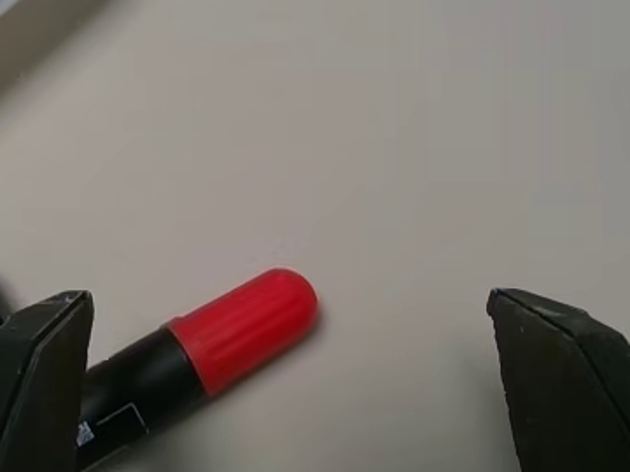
(1) Looking at this photo, is point x=615, y=266 farther from the camera than the red cap at x=245, y=322? Write 1 for yes and 0 for no.
Solution: 1
(2) Looking at this photo, is point x=55, y=245 farther from the camera than point x=433, y=0? Write 1 for yes and 0 for no.
Solution: 0
(3) Looking at this photo, is point x=184, y=432 farther from the camera than point x=517, y=98? Write 1 for yes and 0 for no.
Solution: 0
(4) What's the depth to point x=62, y=35? Round it. Don't use digits.
Solution: Eighteen centimetres
